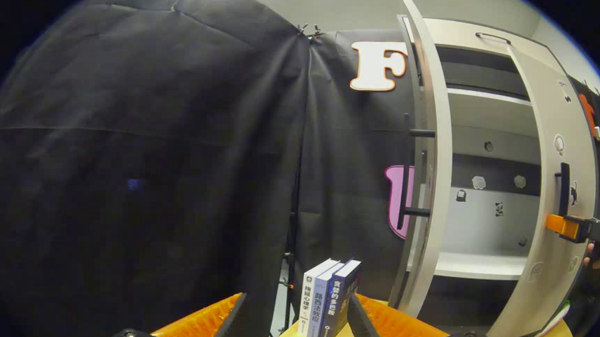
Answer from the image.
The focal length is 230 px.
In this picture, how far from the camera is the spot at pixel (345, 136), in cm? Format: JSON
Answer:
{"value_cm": 83.2}
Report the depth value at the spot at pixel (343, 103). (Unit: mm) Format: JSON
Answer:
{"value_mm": 853}
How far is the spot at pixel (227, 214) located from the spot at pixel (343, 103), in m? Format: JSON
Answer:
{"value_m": 0.638}
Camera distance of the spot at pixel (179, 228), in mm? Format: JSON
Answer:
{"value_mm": 461}
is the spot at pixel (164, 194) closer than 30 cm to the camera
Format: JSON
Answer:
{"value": false}
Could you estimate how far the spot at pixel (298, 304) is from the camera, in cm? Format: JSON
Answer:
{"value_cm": 77.3}
